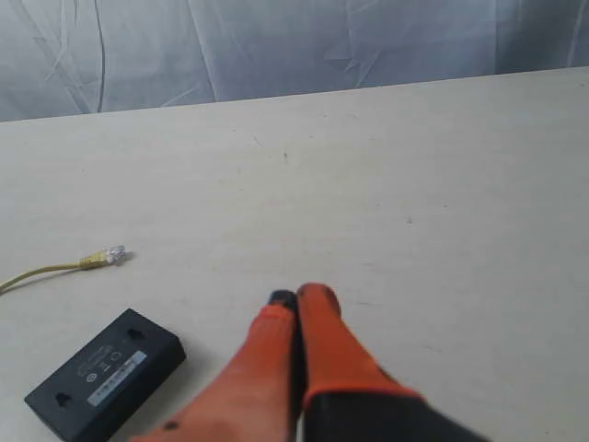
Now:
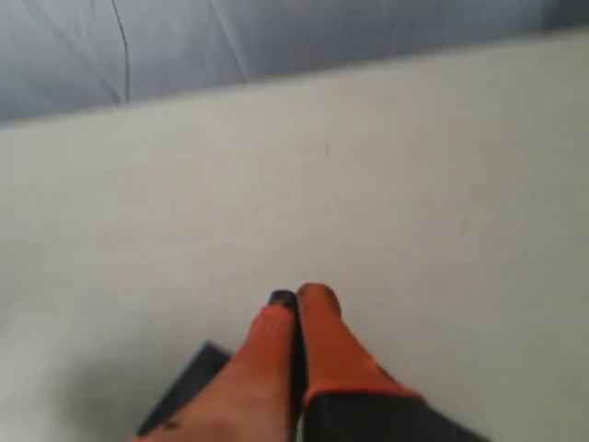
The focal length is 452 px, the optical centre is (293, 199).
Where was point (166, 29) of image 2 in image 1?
[147, 48]
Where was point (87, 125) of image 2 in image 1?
[50, 115]
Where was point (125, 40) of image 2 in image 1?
[105, 55]
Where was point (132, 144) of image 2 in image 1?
[91, 132]
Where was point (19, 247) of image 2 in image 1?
out of view
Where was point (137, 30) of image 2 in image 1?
[119, 46]
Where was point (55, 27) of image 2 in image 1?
[39, 32]
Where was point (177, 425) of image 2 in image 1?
on the gripper
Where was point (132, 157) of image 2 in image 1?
[88, 142]
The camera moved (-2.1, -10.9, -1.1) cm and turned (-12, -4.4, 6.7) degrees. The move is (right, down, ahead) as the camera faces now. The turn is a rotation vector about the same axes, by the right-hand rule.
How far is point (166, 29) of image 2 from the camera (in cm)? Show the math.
Match in image 1: (147, 48)
Lens distortion: small
With the camera's turn undone = (147, 48) rotated by (12, 4.4, -6.7) degrees = (149, -43)
Shift in y = -43 - 29 = -72 px
Pixels from centre = -43 - 199 = -242 px
Depth = (focal length × move down - pixels from centre × move ahead) / shift = (452 × (-10.9) - (-242) × (-1.1)) / (-72) = (-4926.8 - 266.2) / (-72) = -5193 / (-72) = 72.1 cm
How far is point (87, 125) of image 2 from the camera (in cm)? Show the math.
Match in image 1: (50, 115)
Lens distortion: small
With the camera's turn undone = (50, 115) rotated by (12, 4.4, -6.7) degrees = (67, 46)
Shift in y = 46 - 125 = -79 px
Pixels from centre = 46 - 199 = -153 px
Depth = (focal length × move down - pixels from centre × move ahead) / shift = (452 × (-10.9) - (-153) × (-1.1)) / (-79) = (-4926.8 - 168.3) / (-79) = -5095.1 / (-79) = 64.5 cm
